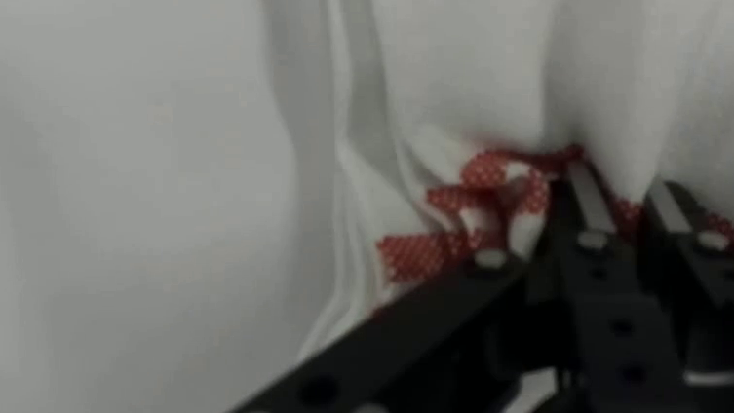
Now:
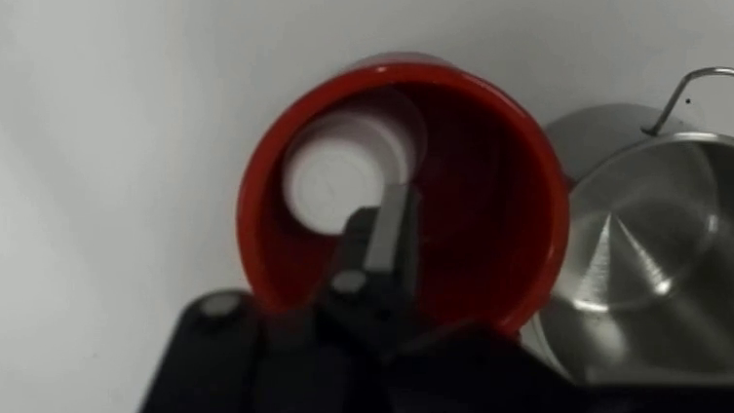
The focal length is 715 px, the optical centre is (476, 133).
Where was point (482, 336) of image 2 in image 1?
on the gripper
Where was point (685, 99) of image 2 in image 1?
out of view
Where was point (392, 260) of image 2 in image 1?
on the gripper
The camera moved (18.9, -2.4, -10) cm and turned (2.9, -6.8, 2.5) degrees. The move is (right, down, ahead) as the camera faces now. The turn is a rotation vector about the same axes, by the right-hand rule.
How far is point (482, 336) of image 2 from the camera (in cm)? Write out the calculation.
Match in image 1: it moves with the camera, so can't triangulate
Depth by eye ~ 9.5 cm
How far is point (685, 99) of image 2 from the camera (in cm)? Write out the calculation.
Match in image 1: out of view, so can't triangulate
Depth by eye ~ 28.0 cm
